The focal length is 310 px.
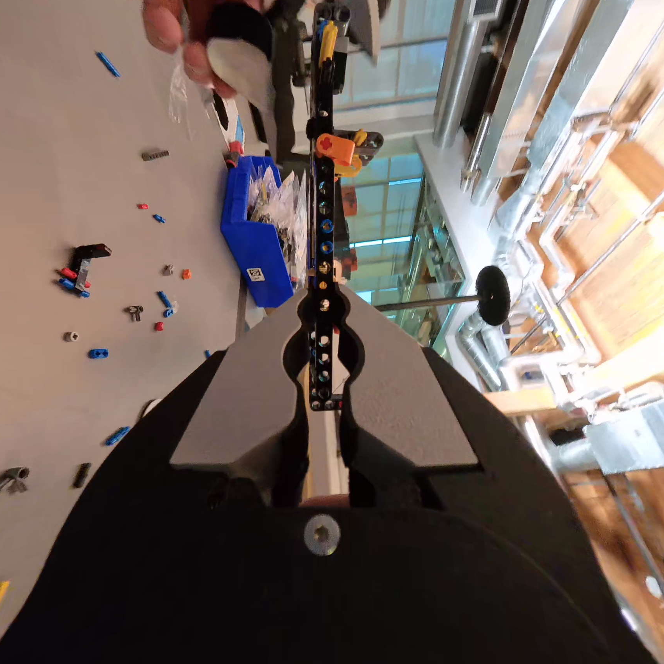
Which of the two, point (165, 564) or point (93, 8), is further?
point (93, 8)

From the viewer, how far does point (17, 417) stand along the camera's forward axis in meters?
0.19

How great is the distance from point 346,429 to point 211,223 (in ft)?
1.79

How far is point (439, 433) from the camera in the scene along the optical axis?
7.2cm

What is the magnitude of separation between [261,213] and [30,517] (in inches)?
21.88

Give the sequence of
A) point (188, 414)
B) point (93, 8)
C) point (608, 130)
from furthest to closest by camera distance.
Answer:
point (608, 130)
point (93, 8)
point (188, 414)

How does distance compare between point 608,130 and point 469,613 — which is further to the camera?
point 608,130

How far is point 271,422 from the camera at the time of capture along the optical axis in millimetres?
72

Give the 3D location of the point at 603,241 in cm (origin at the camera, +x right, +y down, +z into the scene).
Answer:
(256.5, -86.8, 299.0)

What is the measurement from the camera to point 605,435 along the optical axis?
2.21 m

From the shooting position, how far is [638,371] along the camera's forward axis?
2.20 m

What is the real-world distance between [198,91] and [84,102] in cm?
34.4

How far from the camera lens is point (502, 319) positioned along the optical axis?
1.96 m

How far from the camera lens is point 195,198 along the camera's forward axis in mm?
477

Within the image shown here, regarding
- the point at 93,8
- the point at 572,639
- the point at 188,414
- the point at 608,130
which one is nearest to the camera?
the point at 572,639

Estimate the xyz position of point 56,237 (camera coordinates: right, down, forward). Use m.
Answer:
(-0.202, -0.069, 0.222)

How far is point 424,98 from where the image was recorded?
4.73 meters

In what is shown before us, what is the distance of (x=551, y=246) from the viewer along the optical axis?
3125 millimetres

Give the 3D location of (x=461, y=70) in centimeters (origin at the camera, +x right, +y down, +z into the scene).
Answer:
(161.4, -326.1, 378.7)

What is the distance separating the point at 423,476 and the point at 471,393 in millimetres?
28

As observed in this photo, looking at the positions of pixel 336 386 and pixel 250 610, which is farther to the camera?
pixel 336 386

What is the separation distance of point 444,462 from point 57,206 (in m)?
0.30

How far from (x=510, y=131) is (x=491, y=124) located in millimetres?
276
